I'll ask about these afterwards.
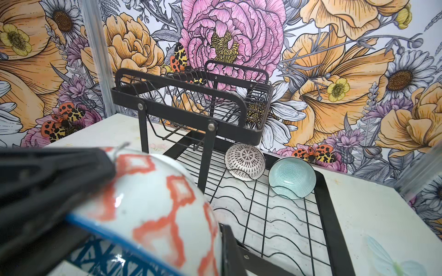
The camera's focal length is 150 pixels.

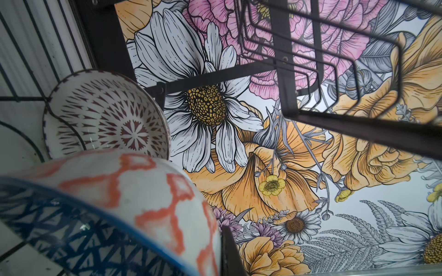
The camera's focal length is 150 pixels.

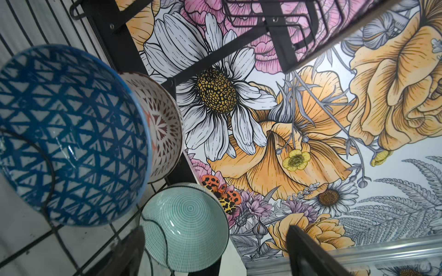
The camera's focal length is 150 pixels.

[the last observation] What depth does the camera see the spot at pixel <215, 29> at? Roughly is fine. about 31 centimetres
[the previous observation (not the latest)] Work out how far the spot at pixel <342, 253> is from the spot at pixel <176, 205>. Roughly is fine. about 62 centimetres
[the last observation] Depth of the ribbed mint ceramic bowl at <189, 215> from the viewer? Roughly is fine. about 22 centimetres
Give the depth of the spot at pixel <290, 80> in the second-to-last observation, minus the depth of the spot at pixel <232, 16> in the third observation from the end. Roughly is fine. -30 centimetres
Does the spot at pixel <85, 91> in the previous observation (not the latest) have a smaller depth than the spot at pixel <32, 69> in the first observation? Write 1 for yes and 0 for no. 1
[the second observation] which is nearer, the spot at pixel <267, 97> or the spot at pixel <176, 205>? the spot at pixel <176, 205>
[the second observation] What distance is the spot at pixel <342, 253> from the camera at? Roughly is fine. about 46 centimetres
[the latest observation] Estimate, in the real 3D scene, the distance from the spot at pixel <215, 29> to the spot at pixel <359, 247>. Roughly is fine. about 68 centimetres
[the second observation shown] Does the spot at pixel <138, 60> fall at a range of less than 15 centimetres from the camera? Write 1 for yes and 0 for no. 0
